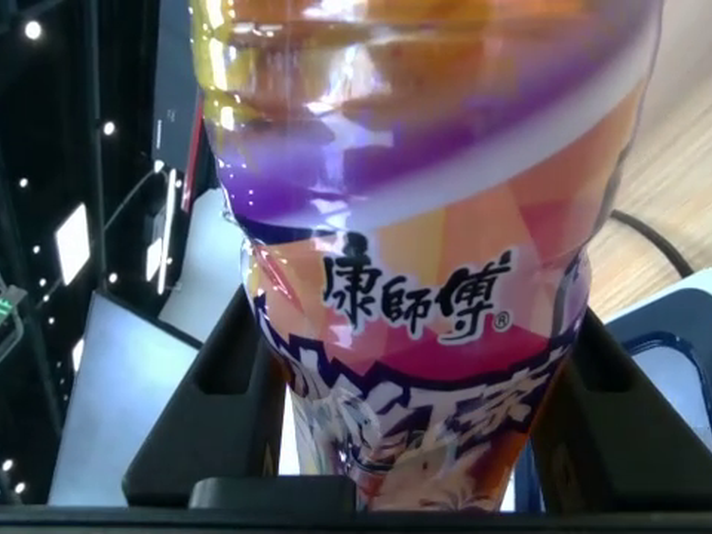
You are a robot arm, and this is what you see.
Tell me the distance between the camera and pixel (71, 85).
334 cm

Out of pixel (89, 159) and pixel (217, 350), which one is the farther away?
Pixel (89, 159)

For my depth test, please say which of pixel (643, 205) and pixel (699, 282) is the farther object.
Pixel (643, 205)

